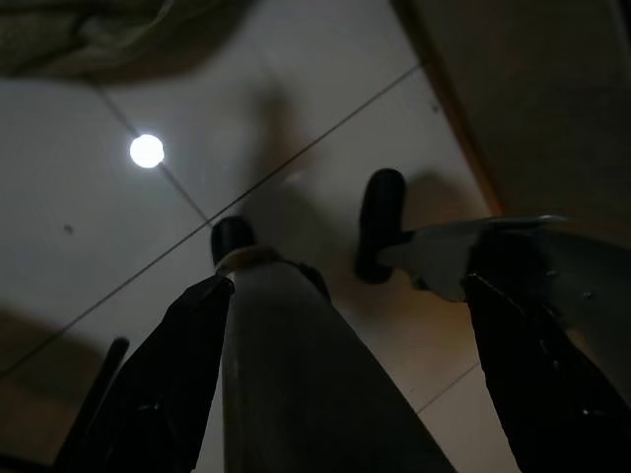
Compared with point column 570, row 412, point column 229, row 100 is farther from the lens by 47 centimetres.
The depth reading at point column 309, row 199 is 61 centimetres.
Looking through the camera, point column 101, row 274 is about 56 centimetres away.
